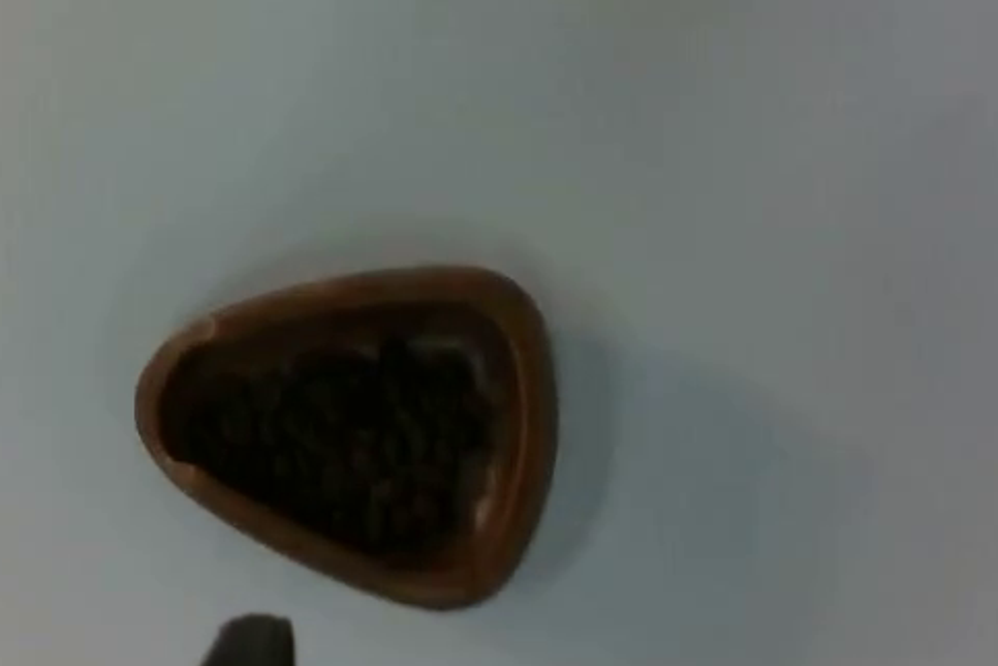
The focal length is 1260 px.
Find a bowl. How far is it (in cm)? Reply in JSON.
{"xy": [461, 307], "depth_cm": 27.3}
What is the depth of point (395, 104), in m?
0.311
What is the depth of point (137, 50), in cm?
31.9
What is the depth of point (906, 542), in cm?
28.5
